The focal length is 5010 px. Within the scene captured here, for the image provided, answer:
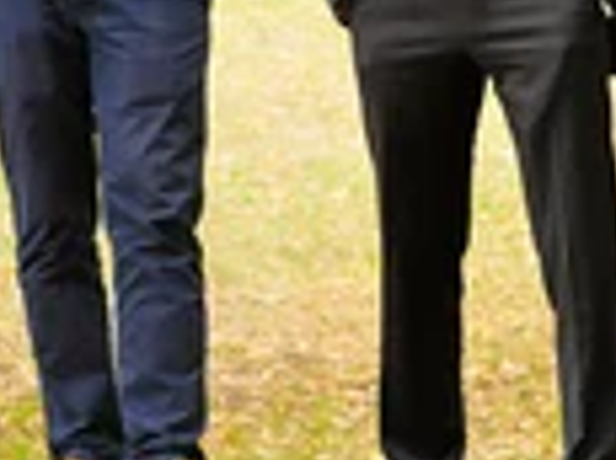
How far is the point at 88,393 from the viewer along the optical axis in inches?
369

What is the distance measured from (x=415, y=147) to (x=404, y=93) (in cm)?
10

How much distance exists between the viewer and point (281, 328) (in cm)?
1373

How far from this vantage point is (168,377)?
9.17m

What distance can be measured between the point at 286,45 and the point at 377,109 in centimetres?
1498

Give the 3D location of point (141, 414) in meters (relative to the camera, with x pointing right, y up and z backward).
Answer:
(-0.30, -0.34, -9.18)

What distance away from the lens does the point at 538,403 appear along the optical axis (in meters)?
11.7

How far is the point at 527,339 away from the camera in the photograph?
43.3 ft

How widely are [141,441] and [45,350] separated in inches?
12.2

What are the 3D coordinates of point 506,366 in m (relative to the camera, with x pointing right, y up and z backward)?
(0.50, -0.34, -12.55)

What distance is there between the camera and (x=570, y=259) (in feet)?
28.1

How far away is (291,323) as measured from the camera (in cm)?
1386

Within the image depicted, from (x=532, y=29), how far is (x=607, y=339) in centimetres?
56

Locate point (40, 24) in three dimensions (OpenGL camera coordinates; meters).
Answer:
(-0.49, 0.38, -9.17)

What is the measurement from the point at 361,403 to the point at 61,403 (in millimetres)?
2537

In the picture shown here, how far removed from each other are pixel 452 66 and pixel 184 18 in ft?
2.65

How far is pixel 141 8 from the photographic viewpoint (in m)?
9.13

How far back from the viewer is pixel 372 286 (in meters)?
14.8
